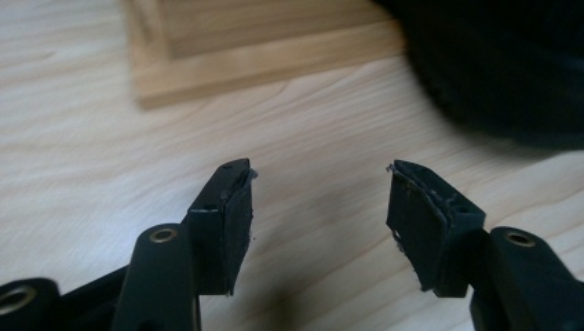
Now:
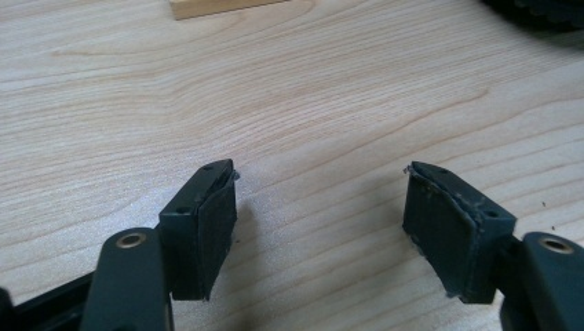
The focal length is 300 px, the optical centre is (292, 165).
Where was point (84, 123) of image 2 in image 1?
[27, 243]
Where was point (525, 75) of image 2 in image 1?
[502, 171]
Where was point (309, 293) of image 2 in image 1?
out of view
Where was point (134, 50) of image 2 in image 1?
[89, 142]
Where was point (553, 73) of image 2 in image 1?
[529, 169]
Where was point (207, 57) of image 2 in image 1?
[171, 151]
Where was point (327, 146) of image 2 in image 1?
[299, 268]
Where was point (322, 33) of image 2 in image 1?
[297, 119]
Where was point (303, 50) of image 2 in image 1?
[276, 141]
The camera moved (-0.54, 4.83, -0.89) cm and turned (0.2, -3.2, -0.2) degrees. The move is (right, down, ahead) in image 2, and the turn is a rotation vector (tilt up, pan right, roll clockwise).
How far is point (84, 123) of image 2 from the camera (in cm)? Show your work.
Match in image 1: (27, 243)
Lens distortion: small
Without the rotation = (27, 243) rotated by (-0.2, 3.2, 0.2) degrees = (55, 240)
Parallax in y = 240 - 123 = 117 px
Pixels from centre = 240 - 165 = 75 px
Depth = (focal length * move down - pixels from centre * move ahead) / parallax = (300 * 4.83 - 75 * (-0.89)) / 117 = (1449 - (-66.75)) / 117 = 1515.75 / 117 = 13.0 cm
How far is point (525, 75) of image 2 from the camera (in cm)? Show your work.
Match in image 1: (502, 171)
Lens distortion: small
Without the rotation = (502, 171) rotated by (-0.2, 3.2, 0.2) degrees = (528, 173)
Parallax in y = 173 - 75 = 98 px
Pixels from centre = 173 - 165 = 8 px
Depth = (focal length * move down - pixels from centre * move ahead) / parallax = (300 * 4.83 - 8 * (-0.89)) / 98 = (1449 - (-7.12)) / 98 = 1456.12 / 98 = 14.9 cm
